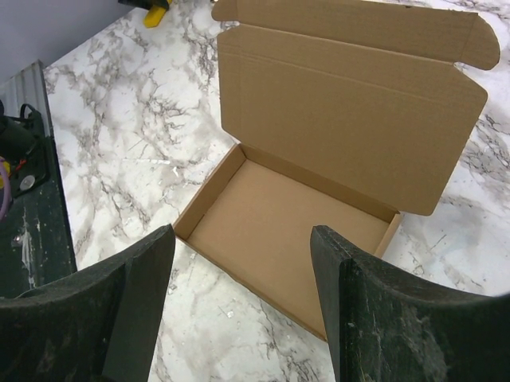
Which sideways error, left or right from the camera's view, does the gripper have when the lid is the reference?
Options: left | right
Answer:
left
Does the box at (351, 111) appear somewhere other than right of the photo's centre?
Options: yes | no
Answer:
no
